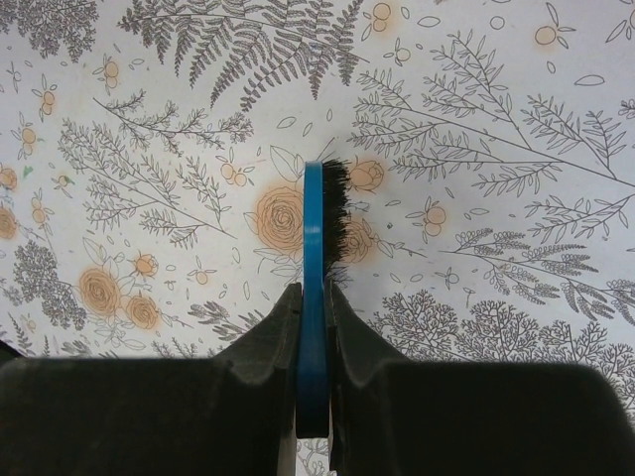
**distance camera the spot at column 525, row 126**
190 mm

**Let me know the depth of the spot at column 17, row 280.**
329 mm

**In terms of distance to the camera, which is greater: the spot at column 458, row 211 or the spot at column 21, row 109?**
the spot at column 21, row 109

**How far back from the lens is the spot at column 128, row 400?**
32 mm

